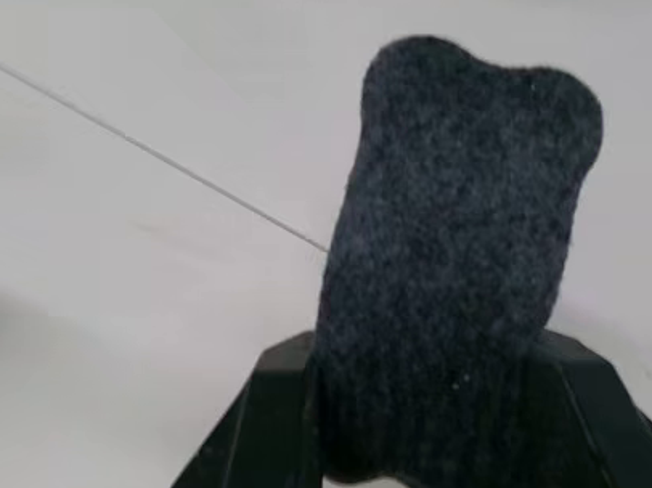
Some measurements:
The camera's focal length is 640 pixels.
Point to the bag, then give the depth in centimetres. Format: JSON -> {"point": null, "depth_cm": null}
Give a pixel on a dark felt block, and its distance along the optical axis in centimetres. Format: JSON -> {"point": [461, 305], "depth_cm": 8.1}
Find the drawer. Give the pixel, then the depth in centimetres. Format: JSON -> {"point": null, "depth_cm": null}
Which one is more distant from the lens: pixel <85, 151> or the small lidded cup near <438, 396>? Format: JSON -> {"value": null}
